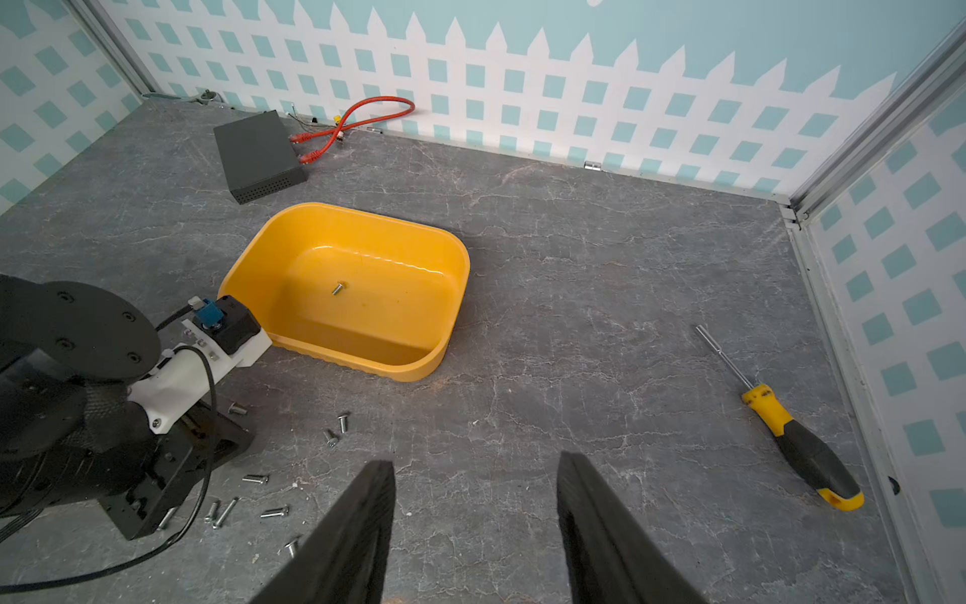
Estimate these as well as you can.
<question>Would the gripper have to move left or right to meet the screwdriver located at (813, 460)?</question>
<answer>right</answer>
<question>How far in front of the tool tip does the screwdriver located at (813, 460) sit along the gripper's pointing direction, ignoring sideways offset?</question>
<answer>153 mm</answer>
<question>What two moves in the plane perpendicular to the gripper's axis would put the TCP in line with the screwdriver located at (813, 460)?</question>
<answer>308 mm right, 179 mm down</answer>
